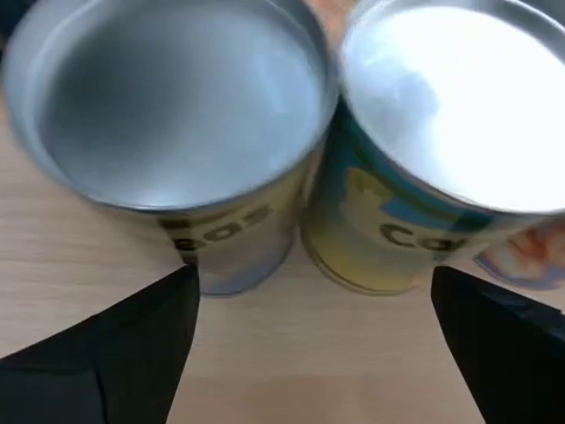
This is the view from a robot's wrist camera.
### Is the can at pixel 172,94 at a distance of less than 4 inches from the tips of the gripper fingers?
Yes

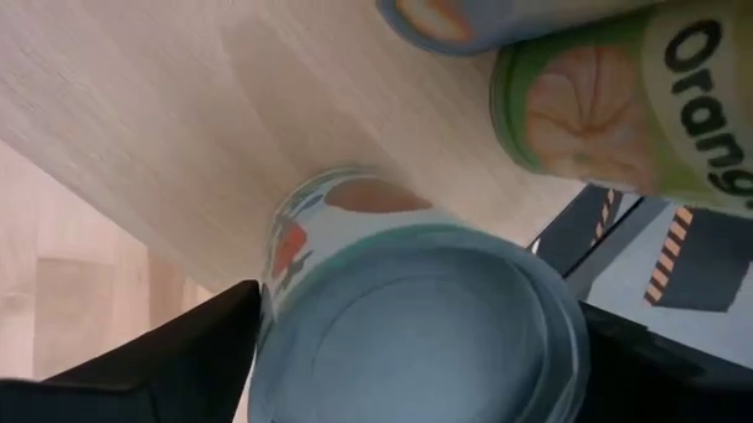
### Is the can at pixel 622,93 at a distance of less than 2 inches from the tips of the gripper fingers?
No

